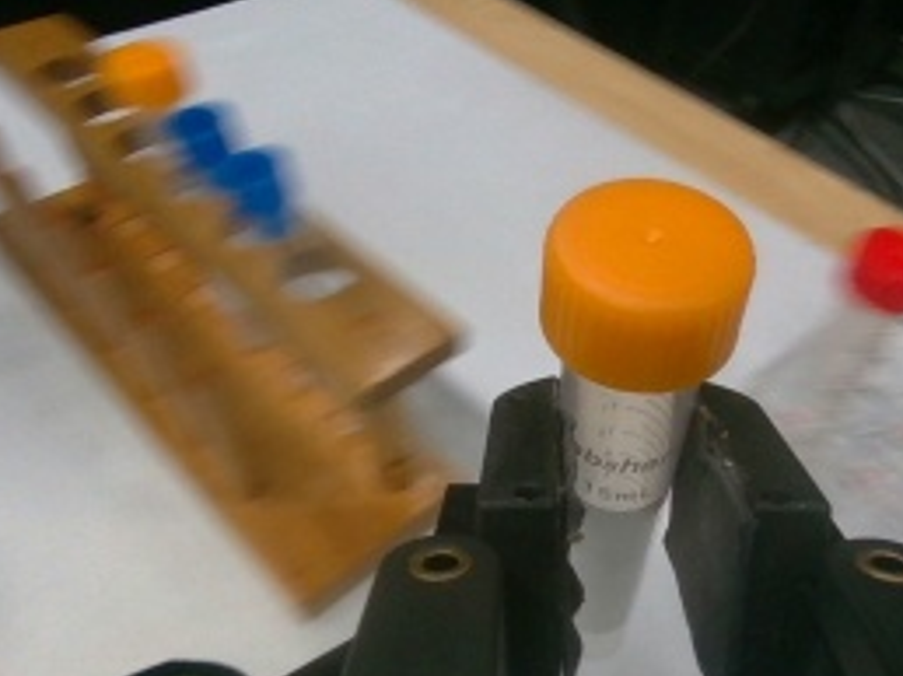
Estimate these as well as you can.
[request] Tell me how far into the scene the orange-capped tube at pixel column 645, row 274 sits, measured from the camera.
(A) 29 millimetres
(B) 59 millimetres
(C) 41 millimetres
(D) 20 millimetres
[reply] B
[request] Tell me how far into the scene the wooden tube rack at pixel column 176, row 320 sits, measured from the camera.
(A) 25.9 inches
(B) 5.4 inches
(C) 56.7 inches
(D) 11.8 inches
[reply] D
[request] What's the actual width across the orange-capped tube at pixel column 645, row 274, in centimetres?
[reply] 1.5 centimetres
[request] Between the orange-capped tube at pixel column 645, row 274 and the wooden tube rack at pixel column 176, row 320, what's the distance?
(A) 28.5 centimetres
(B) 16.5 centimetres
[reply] A
